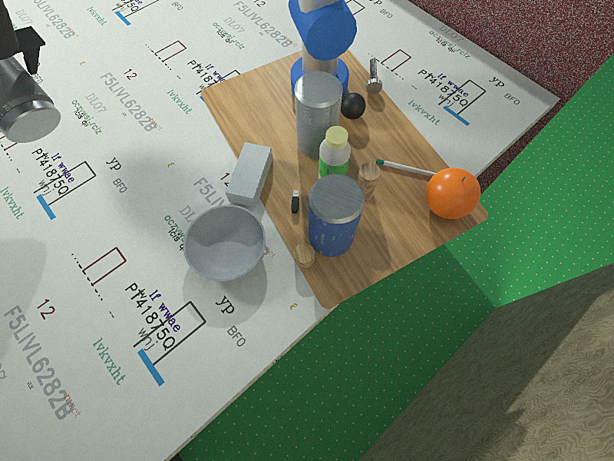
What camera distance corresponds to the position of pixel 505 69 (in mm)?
646

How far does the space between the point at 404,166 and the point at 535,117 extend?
266 mm

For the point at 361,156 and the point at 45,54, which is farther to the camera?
the point at 45,54

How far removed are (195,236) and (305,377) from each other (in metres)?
0.816

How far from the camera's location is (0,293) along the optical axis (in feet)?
1.570

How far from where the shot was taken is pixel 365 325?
120.3 cm

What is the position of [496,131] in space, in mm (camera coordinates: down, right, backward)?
(-169, 325, -588)

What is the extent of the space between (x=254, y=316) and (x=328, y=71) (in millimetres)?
403

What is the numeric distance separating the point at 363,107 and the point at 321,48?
0.385 feet

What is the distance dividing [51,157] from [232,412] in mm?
896

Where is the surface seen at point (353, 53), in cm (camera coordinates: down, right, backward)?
(-34.2, 9.0, -66.4)

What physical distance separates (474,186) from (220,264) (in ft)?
1.210

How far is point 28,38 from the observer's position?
416 millimetres

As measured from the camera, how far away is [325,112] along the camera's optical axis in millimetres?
465

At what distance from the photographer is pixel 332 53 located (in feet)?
1.696

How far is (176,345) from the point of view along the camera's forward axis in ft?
1.479

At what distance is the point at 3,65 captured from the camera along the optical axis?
0.427m

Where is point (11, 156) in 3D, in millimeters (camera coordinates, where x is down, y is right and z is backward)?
(-123, -491, -571)

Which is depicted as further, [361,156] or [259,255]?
[361,156]

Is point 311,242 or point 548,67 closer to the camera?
point 311,242

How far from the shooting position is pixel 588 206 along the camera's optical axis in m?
1.387
